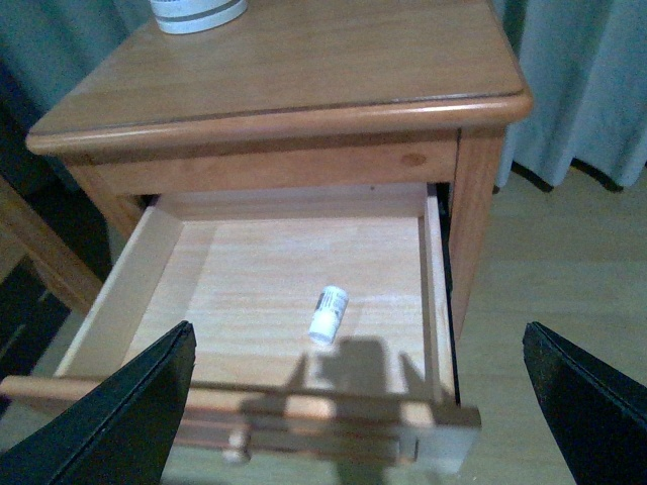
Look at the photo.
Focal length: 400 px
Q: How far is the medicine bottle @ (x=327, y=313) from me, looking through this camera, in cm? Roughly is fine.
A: About 43 cm.
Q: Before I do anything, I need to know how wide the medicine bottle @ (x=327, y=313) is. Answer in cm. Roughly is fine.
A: About 3 cm.
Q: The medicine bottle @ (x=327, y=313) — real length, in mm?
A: About 64 mm.
